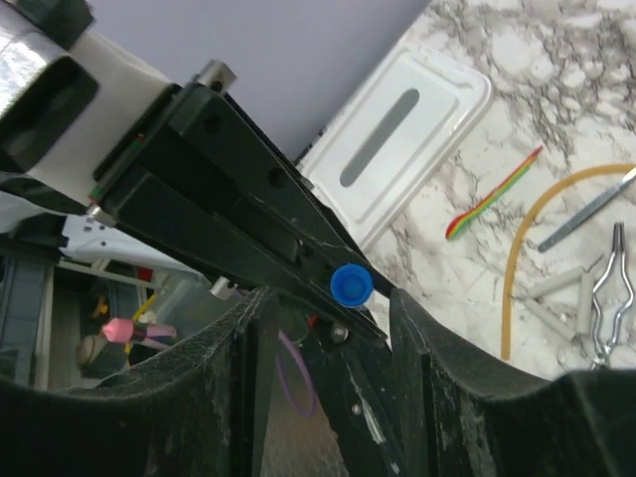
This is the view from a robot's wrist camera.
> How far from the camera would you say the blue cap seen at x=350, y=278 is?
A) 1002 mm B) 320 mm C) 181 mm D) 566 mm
C
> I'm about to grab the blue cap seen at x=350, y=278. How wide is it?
18 mm
